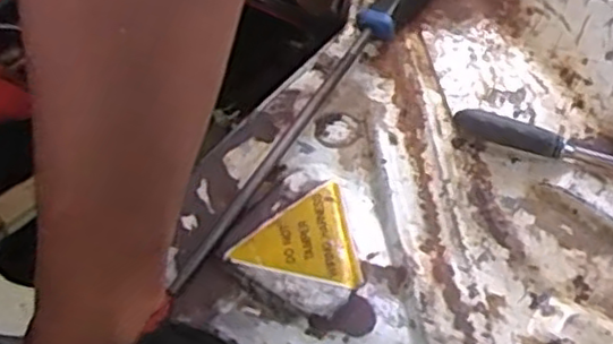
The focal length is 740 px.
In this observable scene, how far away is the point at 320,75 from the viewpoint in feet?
1.454

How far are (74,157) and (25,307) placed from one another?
0.127m

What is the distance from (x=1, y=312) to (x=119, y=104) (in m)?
0.147

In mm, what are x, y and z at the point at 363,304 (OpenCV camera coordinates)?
(27, 62, 347)

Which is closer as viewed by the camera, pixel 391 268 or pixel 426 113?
pixel 391 268

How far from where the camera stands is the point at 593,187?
385 mm

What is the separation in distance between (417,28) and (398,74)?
1.65 inches

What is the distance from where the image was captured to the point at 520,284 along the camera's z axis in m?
0.362

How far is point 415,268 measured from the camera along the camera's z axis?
362mm

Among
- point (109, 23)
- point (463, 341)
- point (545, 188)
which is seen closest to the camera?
point (109, 23)

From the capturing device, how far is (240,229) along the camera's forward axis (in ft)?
1.250

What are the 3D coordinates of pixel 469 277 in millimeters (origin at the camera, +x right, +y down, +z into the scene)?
(82, 53, 362)

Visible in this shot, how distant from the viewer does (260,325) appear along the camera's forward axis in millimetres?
348

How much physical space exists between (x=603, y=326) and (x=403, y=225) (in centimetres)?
11.0

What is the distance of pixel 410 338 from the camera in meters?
0.334

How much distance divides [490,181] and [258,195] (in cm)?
12.5

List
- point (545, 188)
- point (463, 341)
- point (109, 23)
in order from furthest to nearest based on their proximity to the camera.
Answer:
point (545, 188)
point (463, 341)
point (109, 23)

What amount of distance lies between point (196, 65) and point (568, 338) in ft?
0.690

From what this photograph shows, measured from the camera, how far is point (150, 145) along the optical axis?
272 mm

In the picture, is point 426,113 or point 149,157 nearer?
point 149,157

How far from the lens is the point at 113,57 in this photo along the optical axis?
257mm

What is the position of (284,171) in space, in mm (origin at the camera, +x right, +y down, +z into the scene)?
(-10, -1, 403)

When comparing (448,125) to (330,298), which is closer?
(330,298)
